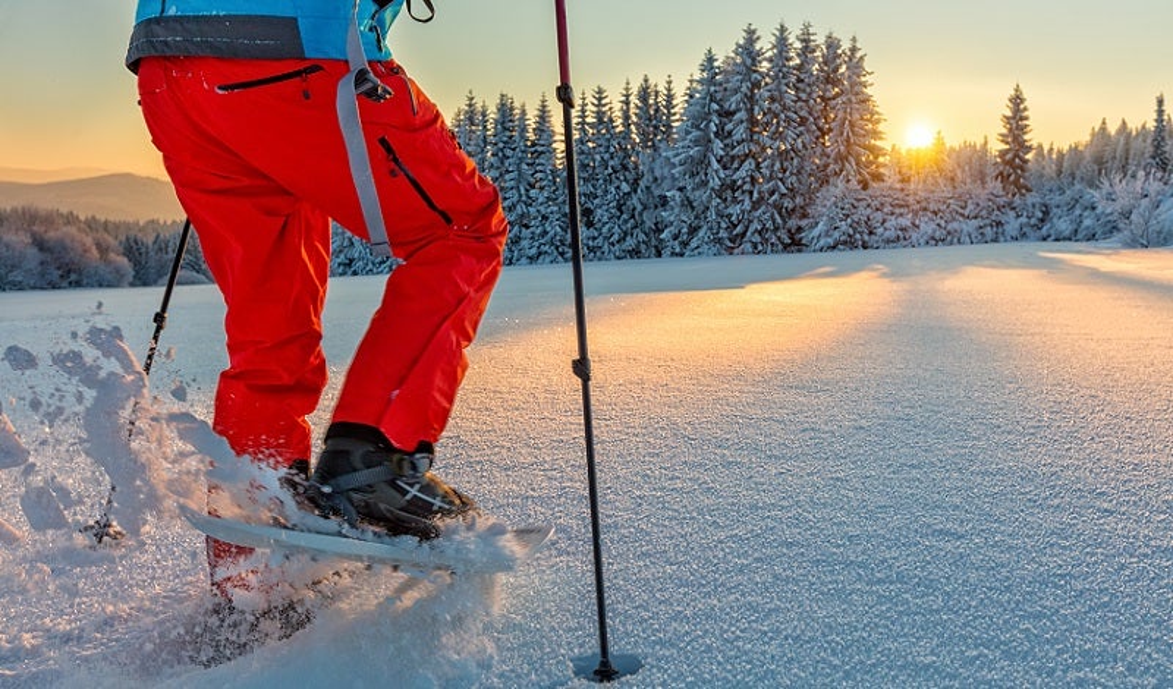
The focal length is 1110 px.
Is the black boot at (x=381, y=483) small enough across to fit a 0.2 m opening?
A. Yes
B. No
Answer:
A
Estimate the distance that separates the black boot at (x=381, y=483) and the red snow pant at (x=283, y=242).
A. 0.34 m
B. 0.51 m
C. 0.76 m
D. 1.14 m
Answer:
B
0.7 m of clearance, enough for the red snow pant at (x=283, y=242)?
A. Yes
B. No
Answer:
A
